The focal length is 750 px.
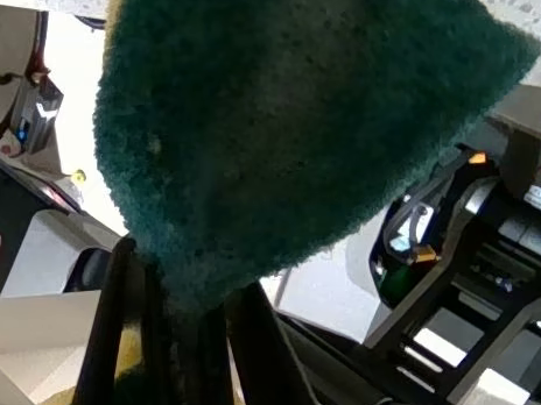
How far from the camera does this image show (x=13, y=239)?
52.3 cm

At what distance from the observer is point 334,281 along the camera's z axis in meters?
1.155

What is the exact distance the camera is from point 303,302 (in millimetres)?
1194

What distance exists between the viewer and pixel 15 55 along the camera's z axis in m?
1.850

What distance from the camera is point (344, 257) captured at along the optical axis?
1144 millimetres

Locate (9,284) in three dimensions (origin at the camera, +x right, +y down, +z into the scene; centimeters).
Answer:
(-18.8, 5.8, 52.1)

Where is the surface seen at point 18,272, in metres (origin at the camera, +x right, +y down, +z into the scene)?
(-0.180, 0.049, 0.517)

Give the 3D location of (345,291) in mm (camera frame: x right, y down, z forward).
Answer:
(103, 131, 1148)

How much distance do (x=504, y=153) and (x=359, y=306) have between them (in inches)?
11.95

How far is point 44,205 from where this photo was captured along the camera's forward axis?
51.5 centimetres

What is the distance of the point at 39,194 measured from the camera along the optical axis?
20.39 inches

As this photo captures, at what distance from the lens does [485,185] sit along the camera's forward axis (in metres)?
1.010

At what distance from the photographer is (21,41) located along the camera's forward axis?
1831 millimetres
